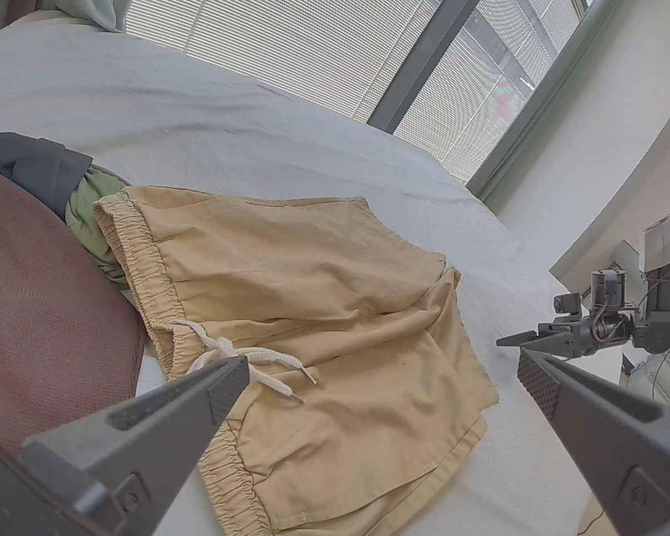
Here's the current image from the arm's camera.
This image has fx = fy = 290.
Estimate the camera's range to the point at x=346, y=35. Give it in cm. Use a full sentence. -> The z-distance from the camera to the point at x=346, y=35 is 102.1 centimeters.
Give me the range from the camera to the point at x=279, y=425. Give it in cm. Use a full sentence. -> The z-distance from the camera to the point at x=279, y=425 is 21.9 centimeters.
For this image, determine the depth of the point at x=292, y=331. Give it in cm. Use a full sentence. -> The camera's distance to the point at x=292, y=331 comes out to 28.3 centimeters.
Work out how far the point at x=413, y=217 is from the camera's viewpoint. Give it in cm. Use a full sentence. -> Relative to the camera, the point at x=413, y=217 sits at a depth of 69.0 centimeters.
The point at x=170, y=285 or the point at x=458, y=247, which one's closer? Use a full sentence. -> Of the point at x=458, y=247 and the point at x=170, y=285, the shallower in depth is the point at x=170, y=285.
